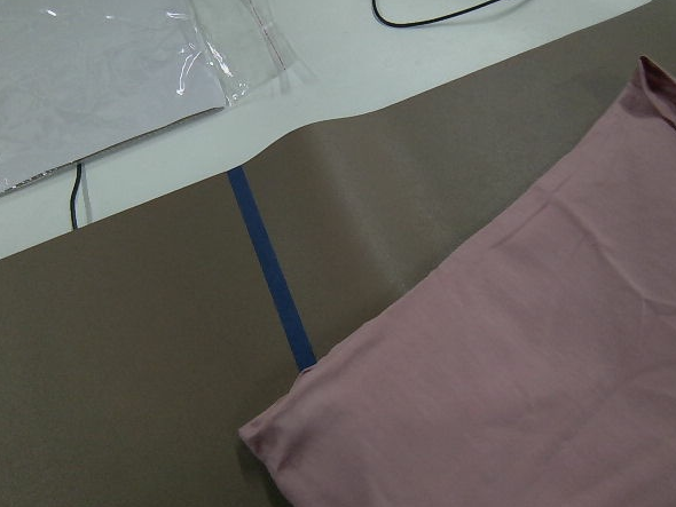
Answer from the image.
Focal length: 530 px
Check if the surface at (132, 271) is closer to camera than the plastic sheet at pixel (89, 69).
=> yes
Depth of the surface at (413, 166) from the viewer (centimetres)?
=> Maybe 31.4 cm.
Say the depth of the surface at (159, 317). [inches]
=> Depth: 11.4 in.
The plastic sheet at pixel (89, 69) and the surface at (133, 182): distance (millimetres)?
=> About 163 mm apart.
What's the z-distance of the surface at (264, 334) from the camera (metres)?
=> The surface at (264, 334) sits about 0.278 m away.
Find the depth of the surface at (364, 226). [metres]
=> Approximately 0.299 m.
